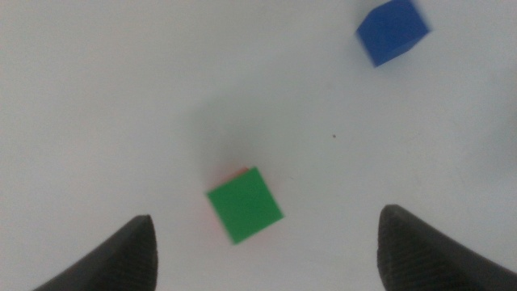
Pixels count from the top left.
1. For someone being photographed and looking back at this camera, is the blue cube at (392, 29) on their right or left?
left
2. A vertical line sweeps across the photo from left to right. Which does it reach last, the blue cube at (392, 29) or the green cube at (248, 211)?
the blue cube
